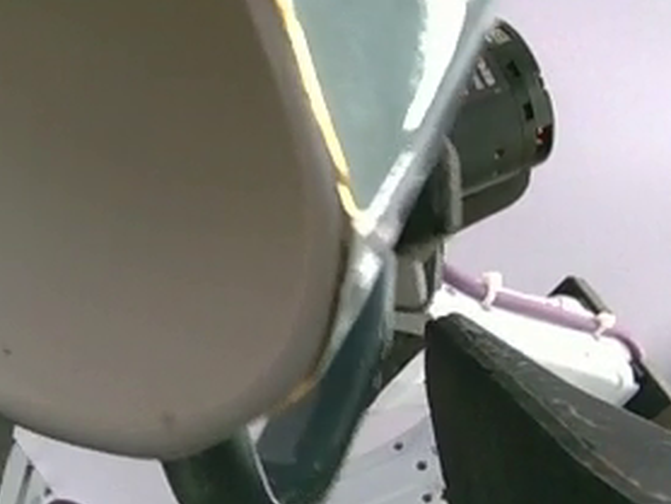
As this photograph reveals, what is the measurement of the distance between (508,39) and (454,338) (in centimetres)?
21.4

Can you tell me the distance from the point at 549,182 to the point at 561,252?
0.065 m

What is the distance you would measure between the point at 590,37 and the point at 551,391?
75.1cm

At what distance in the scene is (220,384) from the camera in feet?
0.280

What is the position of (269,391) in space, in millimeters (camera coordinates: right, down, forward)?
(-6, 13, 86)

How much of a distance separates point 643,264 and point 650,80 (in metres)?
0.163

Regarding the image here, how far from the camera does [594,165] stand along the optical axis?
2.746ft

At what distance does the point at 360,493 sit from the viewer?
1.723ft

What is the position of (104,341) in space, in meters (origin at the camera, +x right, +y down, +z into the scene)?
(-0.021, 0.008, 0.085)

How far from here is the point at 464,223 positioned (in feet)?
1.173

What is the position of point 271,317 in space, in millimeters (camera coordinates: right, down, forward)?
(-6, 6, 81)

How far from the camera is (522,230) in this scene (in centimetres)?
84.3

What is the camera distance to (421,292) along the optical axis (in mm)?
211

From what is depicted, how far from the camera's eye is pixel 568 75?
2.662 feet

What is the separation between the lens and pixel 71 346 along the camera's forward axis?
86mm

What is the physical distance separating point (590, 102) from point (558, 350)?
1.354 ft

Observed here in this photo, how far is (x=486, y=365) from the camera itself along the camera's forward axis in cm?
10.8
